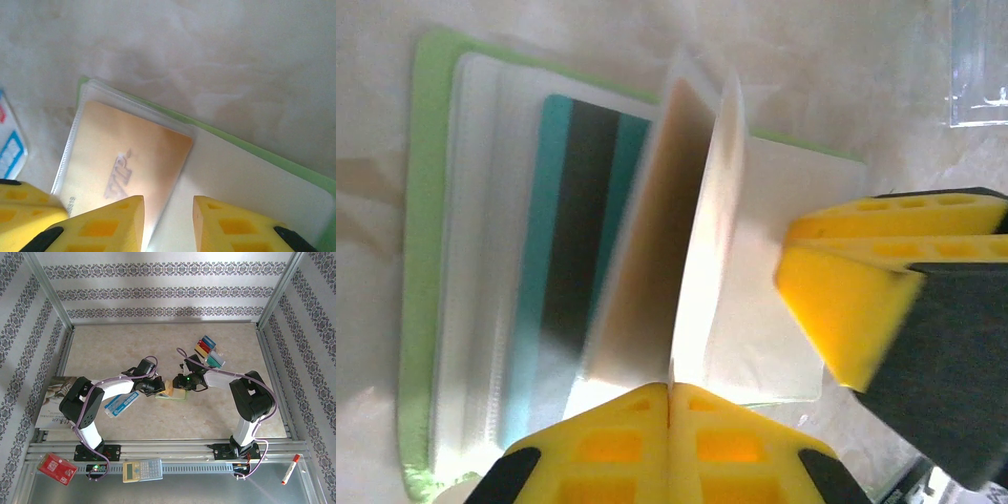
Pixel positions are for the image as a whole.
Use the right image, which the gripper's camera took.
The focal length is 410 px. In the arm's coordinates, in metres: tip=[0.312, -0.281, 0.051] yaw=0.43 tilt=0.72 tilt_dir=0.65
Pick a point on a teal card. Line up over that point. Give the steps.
Teal card: at (562, 252)
Where the gripper would land: (612, 363)
Offset right in the picture: about -0.007 m
Offset up in the picture: about 0.030 m
Picture right, in the arm's axes = (cos(yaw), sin(yaw)) = (cos(0.43), sin(0.43)) = (0.909, 0.417)
Picture up, in the arm's axes = (-sin(yaw), cos(yaw)) = (-0.417, 0.909)
Move = offset right * picture right + offset up * picture up = -0.007 * (0.909, 0.417) + 0.030 * (-0.417, 0.909) = (-0.019, 0.024) m
Target = tip + move = (0.312, -0.281) + (-0.019, 0.024) = (0.293, -0.257) m
Distance to move = sqrt((-0.019)^2 + 0.024^2) = 0.031 m
Lined up before moving (within 0.02 m)? 0.031 >= 0.02, so no
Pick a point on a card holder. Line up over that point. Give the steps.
Card holder: at (426, 262)
Where the gripper would land: (612, 363)
Offset right in the picture: about -0.037 m
Offset up in the picture: about 0.032 m
Picture right, in the arm's axes = (cos(yaw), sin(yaw)) = (cos(0.43), sin(0.43)) = (0.909, 0.417)
Picture up, in the arm's axes = (-sin(yaw), cos(yaw)) = (-0.417, 0.909)
Move = offset right * picture right + offset up * picture up = -0.037 * (0.909, 0.417) + 0.032 * (-0.417, 0.909) = (-0.047, 0.014) m
Target = tip + move = (0.312, -0.281) + (-0.047, 0.014) = (0.265, -0.267) m
Distance to move = sqrt((-0.047)^2 + 0.014^2) = 0.049 m
Lined up before moving (within 0.02 m)? 0.049 >= 0.02, so no
